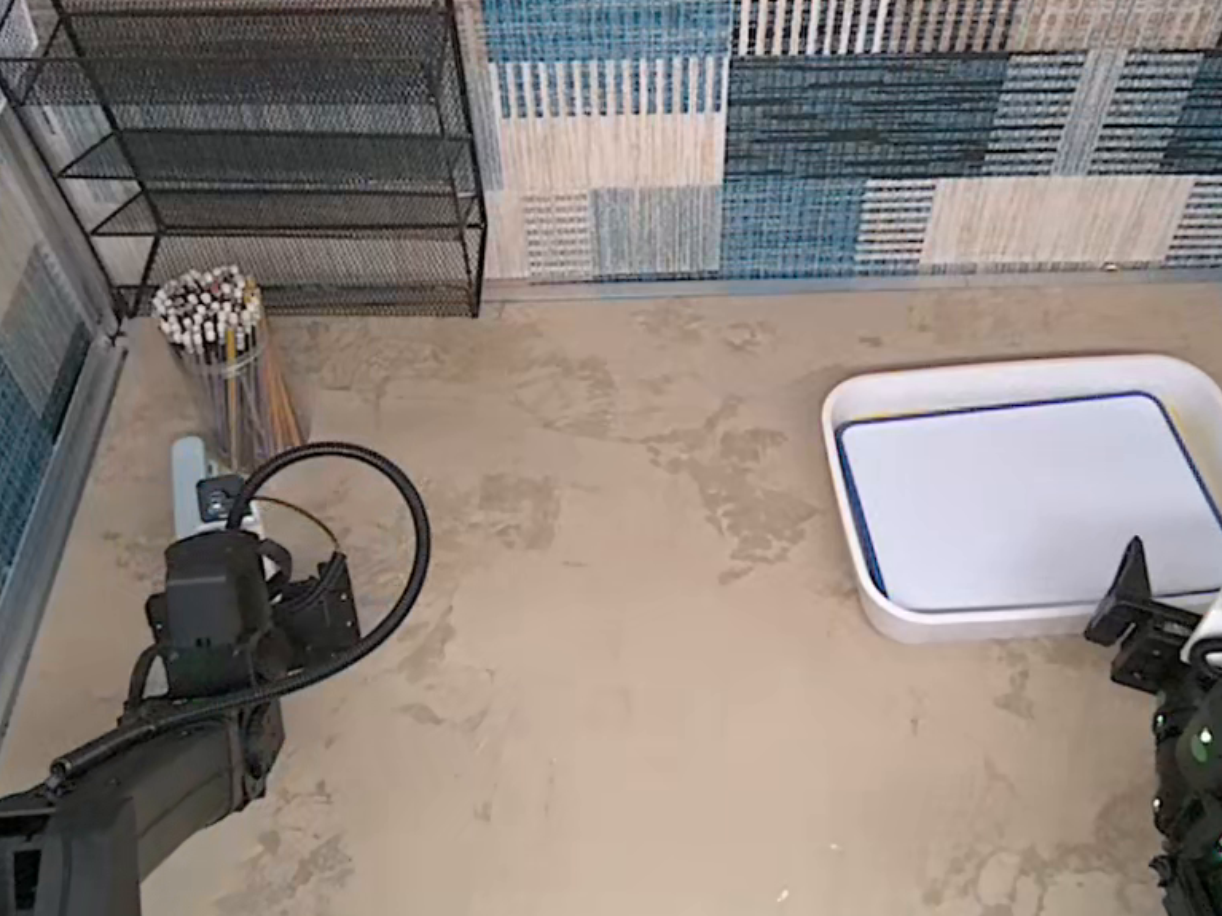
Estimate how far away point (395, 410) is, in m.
1.138
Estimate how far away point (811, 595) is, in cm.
102.0
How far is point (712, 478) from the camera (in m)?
1.090
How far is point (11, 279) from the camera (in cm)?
111.4
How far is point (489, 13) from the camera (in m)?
1.032
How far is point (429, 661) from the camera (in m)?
0.978
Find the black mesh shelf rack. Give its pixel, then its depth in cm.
(301, 126), 111.5 cm
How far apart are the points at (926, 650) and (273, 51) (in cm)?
75.0
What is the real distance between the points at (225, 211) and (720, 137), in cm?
48.8
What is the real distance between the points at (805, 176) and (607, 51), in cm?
23.7
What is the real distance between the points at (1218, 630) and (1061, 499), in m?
0.272
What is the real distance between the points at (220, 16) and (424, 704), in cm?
60.1
